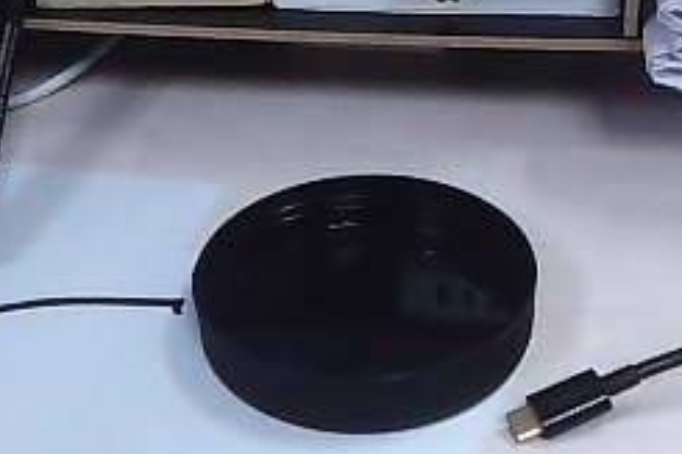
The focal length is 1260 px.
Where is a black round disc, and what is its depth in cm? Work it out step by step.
Position in the image: (363, 302)
Edges: (196, 303), (533, 303)
Apparent size = 533 − 196 = 337 px
Real size ≈ 9.5 cm
Depth = focal length × real size / apparent size = 1260 × 9.5 / 337 = 35.5 cm
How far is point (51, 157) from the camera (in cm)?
46.5
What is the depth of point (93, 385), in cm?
35.4
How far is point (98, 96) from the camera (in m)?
0.506
